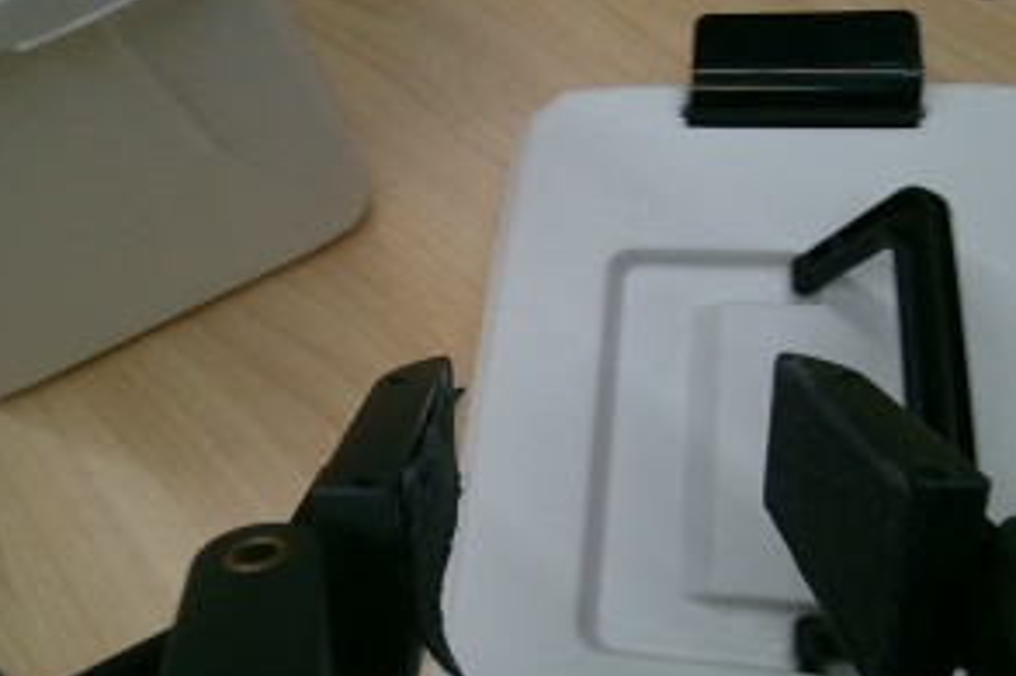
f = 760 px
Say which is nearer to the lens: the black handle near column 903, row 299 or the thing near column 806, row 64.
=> black handle
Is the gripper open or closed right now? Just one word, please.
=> Open
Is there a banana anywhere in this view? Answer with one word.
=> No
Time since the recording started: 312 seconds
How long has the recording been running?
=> The recording has been running for 312 seconds.
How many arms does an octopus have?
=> An octopus has eight arms.
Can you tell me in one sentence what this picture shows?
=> A black two-fingered gripper reaches over a white lid with a black handle and a black clip, next to a pale plastic bin on a light wood surface.
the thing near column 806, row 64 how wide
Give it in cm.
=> 3.5
